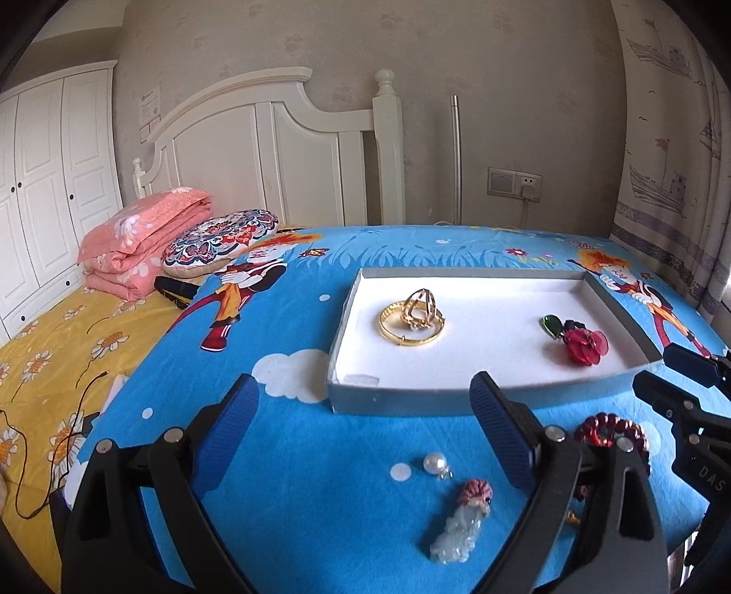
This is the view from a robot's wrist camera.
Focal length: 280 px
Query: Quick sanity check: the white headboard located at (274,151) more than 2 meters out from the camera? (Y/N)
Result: N
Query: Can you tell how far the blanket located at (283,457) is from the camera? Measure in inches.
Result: 6.2 inches
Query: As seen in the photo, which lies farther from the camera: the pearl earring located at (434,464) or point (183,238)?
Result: Point (183,238)
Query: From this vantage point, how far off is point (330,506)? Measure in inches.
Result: 5.0 inches
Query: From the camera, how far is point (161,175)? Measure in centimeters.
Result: 108.8 centimeters
